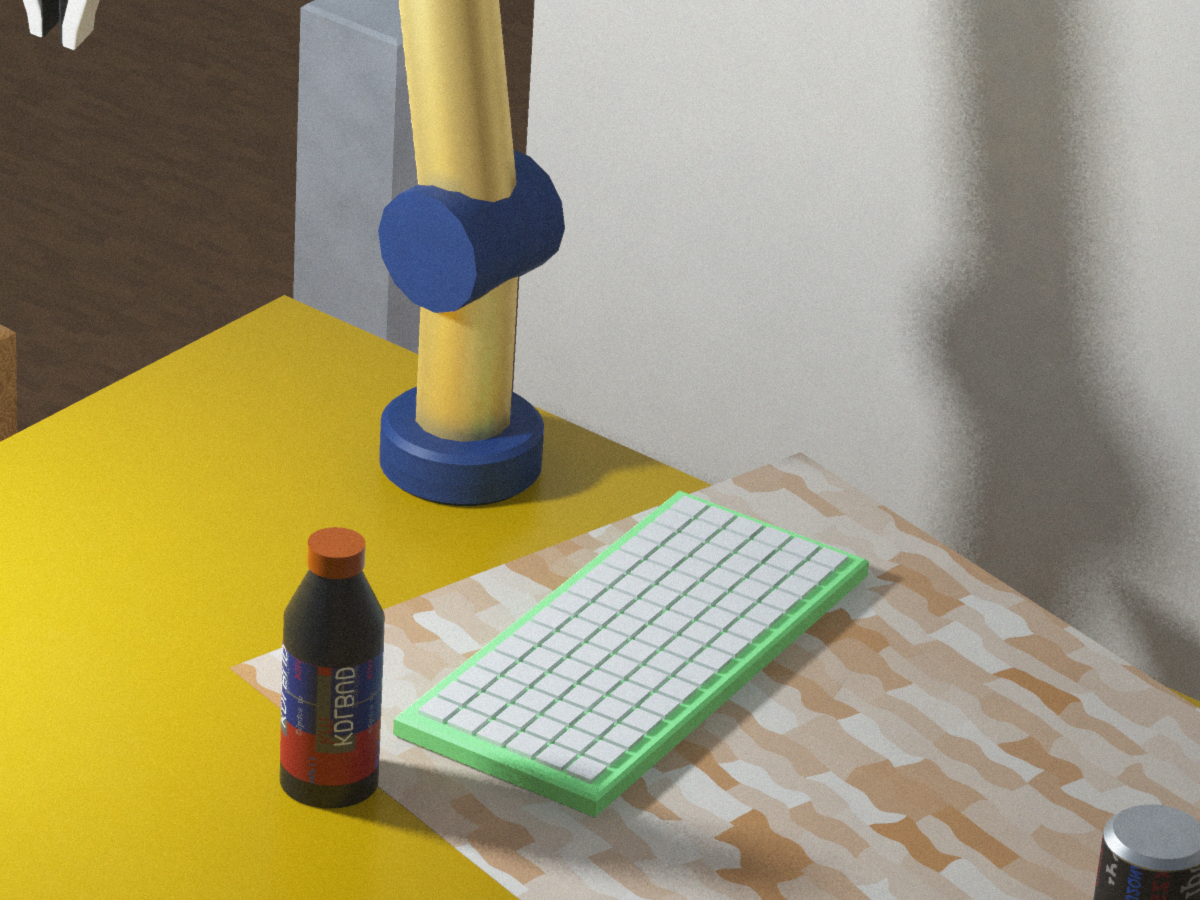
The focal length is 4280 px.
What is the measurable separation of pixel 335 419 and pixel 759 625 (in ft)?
1.14

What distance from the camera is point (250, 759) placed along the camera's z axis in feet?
7.57

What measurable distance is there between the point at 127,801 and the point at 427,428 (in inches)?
14.75

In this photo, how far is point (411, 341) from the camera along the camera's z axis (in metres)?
3.74

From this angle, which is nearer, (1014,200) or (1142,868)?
(1142,868)

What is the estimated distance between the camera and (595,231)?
2933 millimetres

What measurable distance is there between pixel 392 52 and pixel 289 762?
4.582 ft

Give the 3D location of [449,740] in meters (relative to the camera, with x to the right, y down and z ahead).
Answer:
(-0.081, 0.157, 2.310)

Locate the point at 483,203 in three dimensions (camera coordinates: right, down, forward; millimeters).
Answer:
(-67, -142, 2464)

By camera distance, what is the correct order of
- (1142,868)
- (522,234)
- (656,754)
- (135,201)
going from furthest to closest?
(135,201) > (522,234) > (656,754) > (1142,868)

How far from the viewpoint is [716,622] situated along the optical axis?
2.42 metres

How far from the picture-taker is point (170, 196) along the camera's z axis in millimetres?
4890

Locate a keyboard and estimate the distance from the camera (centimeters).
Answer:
[631, 652], 238.7 centimeters

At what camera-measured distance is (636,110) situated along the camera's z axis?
112.91 inches

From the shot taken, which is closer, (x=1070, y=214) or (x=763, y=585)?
(x=763, y=585)

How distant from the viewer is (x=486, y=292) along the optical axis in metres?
2.49

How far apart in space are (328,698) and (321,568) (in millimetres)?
73

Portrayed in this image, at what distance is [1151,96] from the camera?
2.60 m
